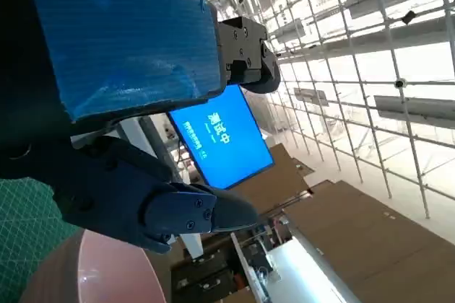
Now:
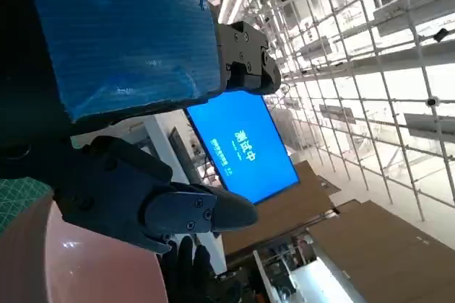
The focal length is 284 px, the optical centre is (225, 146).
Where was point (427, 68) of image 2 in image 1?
[395, 50]
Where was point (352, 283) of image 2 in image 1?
[326, 260]
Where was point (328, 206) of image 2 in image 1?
[303, 187]
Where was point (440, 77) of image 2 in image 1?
[407, 59]
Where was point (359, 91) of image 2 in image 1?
[331, 74]
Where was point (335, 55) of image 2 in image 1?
[308, 38]
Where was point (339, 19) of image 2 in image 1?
[313, 1]
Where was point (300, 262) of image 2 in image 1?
[276, 242]
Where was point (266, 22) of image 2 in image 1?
[239, 4]
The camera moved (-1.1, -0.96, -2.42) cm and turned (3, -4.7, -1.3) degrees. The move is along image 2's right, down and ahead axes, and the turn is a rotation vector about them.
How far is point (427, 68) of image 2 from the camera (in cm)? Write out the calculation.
In image 1: (395, 50)
Lens distortion: small
Without the rotation = (395, 50) rotated by (-3, 4.7, 1.3) degrees = (427, 66)
Disparity in y = 66 - 68 = -2 px, too small to triangulate
Estimated depth ≈ 236.7 cm
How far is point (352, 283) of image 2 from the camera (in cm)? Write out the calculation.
In image 1: (326, 260)
Lens distortion: small
Without the rotation = (326, 260) rotated by (-3, 4.7, 1.3) degrees = (353, 285)
Disparity in y = 285 - 283 = 2 px, too small to triangulate
Estimated depth ≈ 234.5 cm
